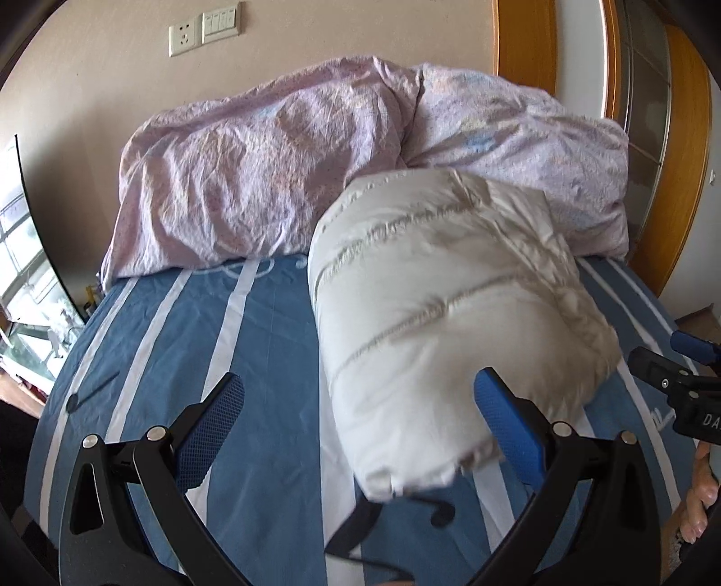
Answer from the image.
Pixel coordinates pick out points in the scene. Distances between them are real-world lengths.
measured distance point 489,328 to point 501,485:
15.9 cm.
estimated depth of point 501,485:
17.6 cm.
farther of point 256,118 and point 501,299:
Point 256,118.
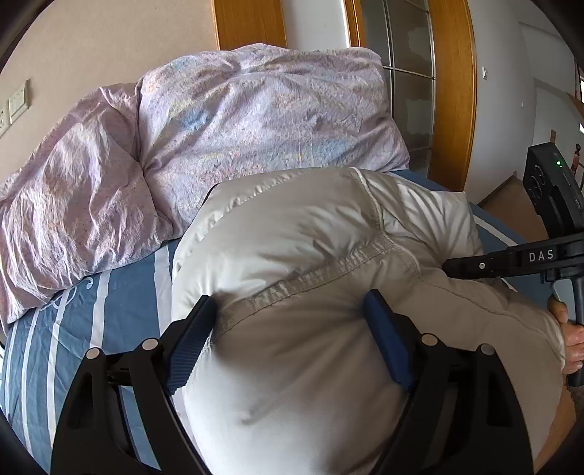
measured distance point 425,185 to point 165,315:
55.1 cm.
estimated depth of point 165,315:
23.9 cm.
farther of point 395,329 and point 362,127:
Point 362,127.
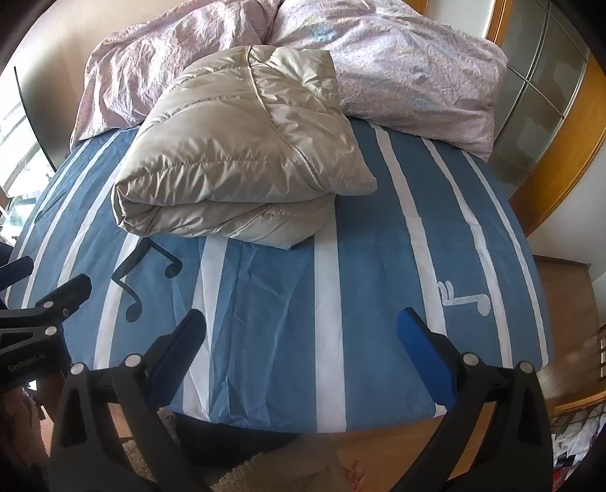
measured distance point 370,381 to point 460,118:
55.7 cm.
estimated depth of point 484,323:
22.7 cm.
farther of point 460,118 and point 266,362:
Point 460,118.
